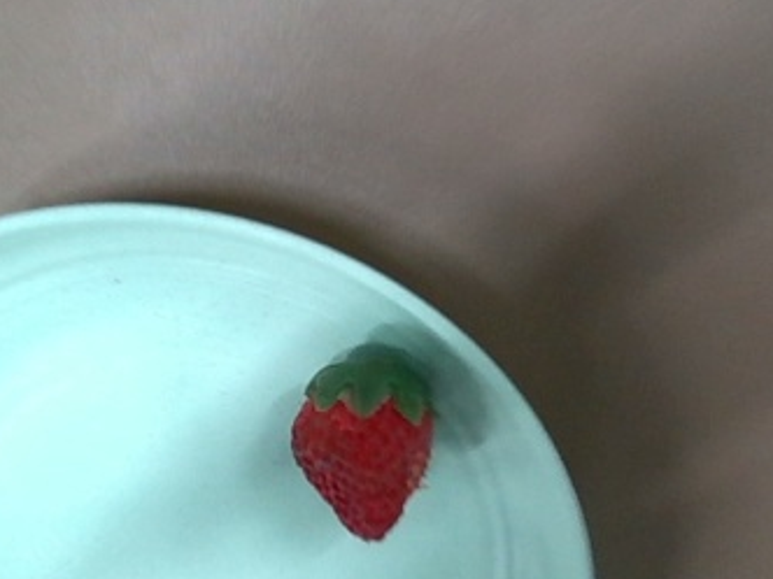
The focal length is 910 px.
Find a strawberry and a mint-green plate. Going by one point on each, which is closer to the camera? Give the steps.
Strawberry: at (362, 429), depth ≈ 19.2 cm
Mint-green plate: at (10, 459), depth ≈ 21.9 cm
Depths: 19.2 < 21.9
Closer: strawberry
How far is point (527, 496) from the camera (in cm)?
21.3
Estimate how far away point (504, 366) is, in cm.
22.0
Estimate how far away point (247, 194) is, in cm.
20.6
